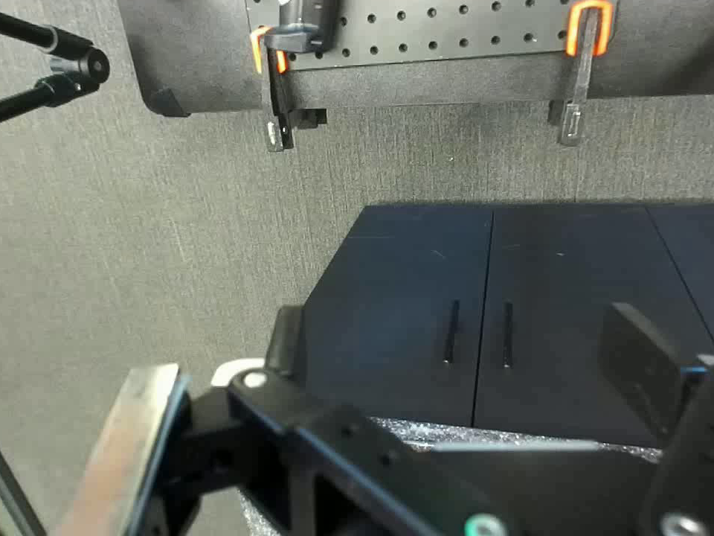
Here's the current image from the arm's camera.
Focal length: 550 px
* **the spot at pixel (129, 88) camera distance:** 1.5 m.
* **farther object (the spot at pixel (155, 479) | the spot at pixel (207, 284)):** The spot at pixel (207, 284).
* **the spot at pixel (619, 124) depth estimate:** 1.2 m.
* **viewer distance to the spot at pixel (318, 68):** 0.5 m.
* **measured depth of the spot at pixel (446, 150):** 1.3 m.
* **dist the spot at pixel (129, 88) to the spot at pixel (663, 352):** 1.6 m.
* **point-to-point distance the spot at pixel (207, 284)–the spot at pixel (155, 479):** 1.7 m.
